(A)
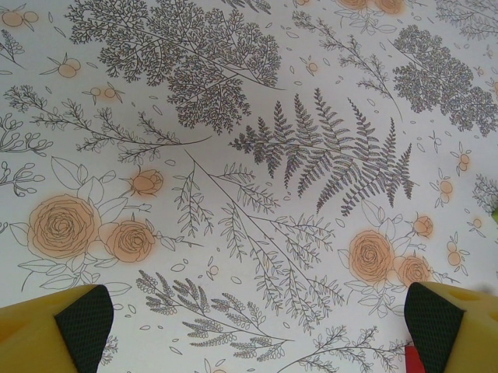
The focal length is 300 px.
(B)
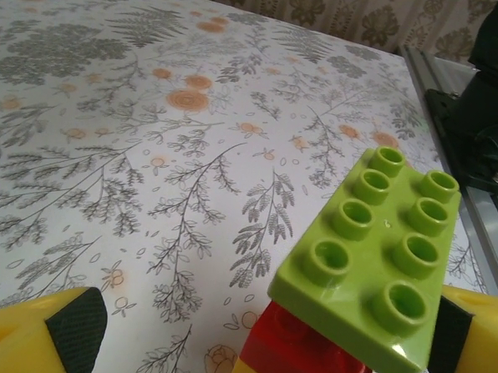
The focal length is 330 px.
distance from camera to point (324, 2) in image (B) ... 58.4cm.
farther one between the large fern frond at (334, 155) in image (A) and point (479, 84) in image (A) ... Point (479, 84) in image (A).
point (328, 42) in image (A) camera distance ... 26.0cm.
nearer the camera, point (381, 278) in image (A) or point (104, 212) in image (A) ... Point (104, 212) in image (A).
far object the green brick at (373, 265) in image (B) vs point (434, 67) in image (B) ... Point (434, 67) in image (B).
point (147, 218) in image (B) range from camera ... 20.0cm.
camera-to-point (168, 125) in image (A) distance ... 21.3cm.
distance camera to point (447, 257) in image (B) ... 7.7cm.
